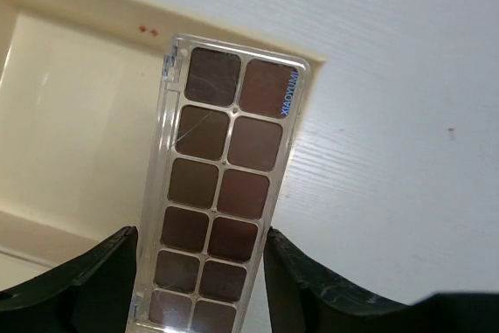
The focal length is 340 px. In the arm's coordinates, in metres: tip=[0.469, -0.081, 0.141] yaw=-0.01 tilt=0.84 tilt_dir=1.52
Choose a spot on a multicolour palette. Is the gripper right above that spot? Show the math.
Multicolour palette: pixel (230, 97)
Spot straight below the gripper: (200, 235)
Offset right in the picture ≈ 0.011 m
Offset up in the picture ≈ 0.054 m
Picture right, in the arm's axes = (cos(yaw), sin(yaw)) = (cos(-0.01), sin(-0.01)) = (1.000, -0.010)
Picture up, in the arm's axes = (-sin(yaw), cos(yaw)) = (0.010, 1.000)
Move = offset right * picture right + offset up * picture up = 0.011 * (1.000, -0.010) + 0.054 * (0.010, 1.000) = (0.012, 0.054) m
New position = tip + move = (0.469, -0.081) + (0.012, 0.054) = (0.481, -0.027) m
Length of the move = sqrt(0.012^2 + 0.054^2) = 0.055 m
Lined up (within 0.02 m)? 0.055 >= 0.02, so no
